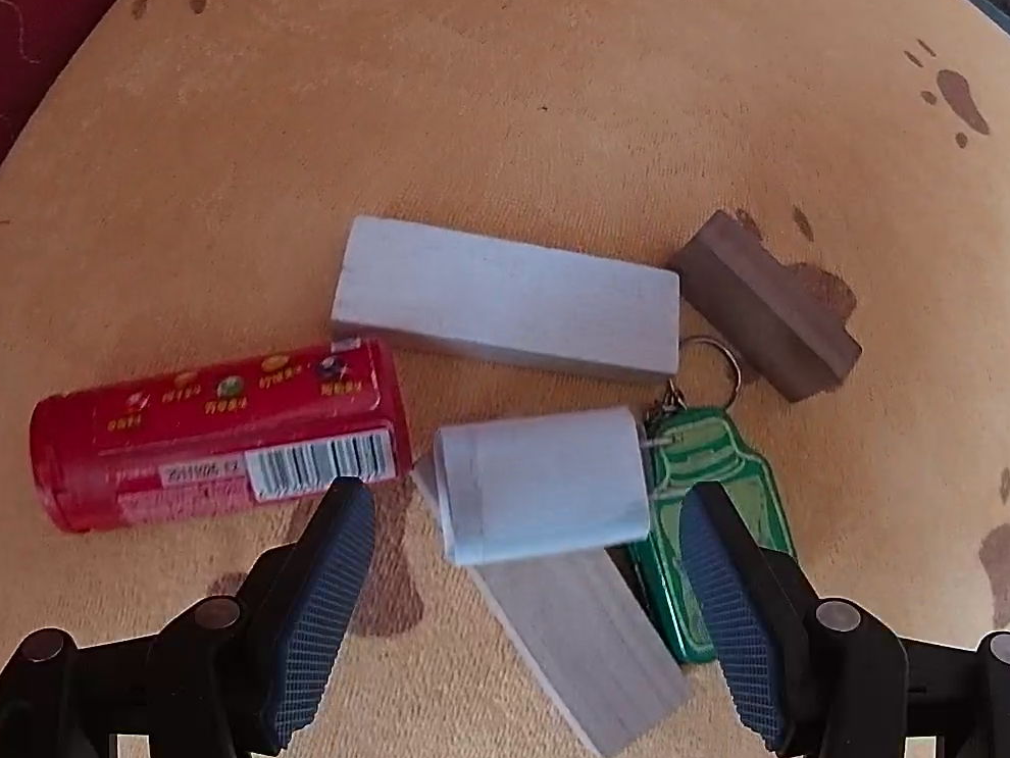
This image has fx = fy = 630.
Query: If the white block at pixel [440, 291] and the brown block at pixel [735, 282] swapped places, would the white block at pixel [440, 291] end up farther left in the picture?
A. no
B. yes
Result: A
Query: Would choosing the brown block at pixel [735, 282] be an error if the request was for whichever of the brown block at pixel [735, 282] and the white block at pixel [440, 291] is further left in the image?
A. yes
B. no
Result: A
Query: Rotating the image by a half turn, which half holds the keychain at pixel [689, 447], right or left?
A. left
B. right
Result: A
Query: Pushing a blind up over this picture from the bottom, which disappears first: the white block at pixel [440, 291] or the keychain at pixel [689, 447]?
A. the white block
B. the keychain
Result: B
